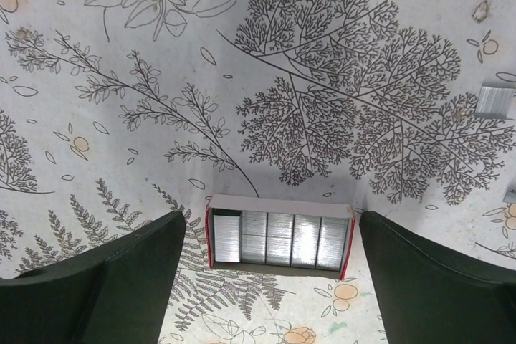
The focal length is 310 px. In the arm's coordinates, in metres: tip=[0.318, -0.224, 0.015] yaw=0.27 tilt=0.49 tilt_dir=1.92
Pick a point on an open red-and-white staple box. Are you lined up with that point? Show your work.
Open red-and-white staple box: pixel (280, 237)
Spot straight below the gripper: (274, 214)
Offset right in the image ≈ 0.004 m
Offset up in the image ≈ -0.012 m
Image right, in the arm's axes = (cos(yaw), sin(yaw)) = (cos(0.27), sin(0.27)) = (0.964, 0.267)
Image up, in the arm's axes = (-sin(yaw), cos(yaw)) = (-0.267, 0.964)
Move = offset right · image right + offset up · image up = 0.004 · (0.964, 0.267) + (-0.012) · (-0.267, 0.964) = (0.007, -0.011) m
New position = tip + move = (0.318, -0.224) + (0.007, -0.011) = (0.325, -0.235) m
Distance to move = √(0.007² + (-0.011)²) = 0.013 m
Lined up (within 0.02 m)? 0.013 < 0.02, so yes
